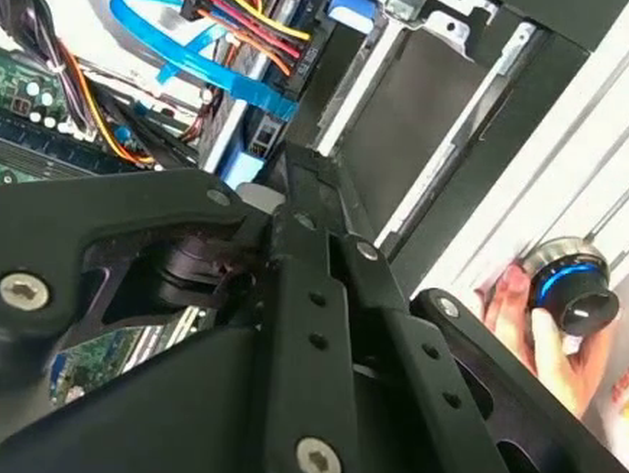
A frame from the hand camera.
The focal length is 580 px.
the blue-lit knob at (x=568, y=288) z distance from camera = 46.0 centimetres
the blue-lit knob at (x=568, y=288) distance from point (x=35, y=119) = 40.3 centimetres
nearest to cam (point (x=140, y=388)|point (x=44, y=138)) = point (x=140, y=388)
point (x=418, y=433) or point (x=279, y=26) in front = point (x=418, y=433)
